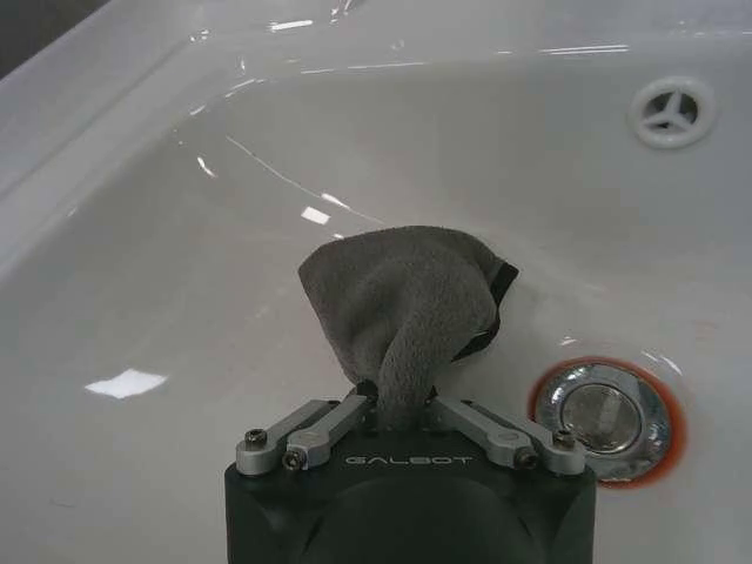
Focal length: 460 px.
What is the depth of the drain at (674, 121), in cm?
18.3
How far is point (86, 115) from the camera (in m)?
0.320
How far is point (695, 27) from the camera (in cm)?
16.6
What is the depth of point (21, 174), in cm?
28.6
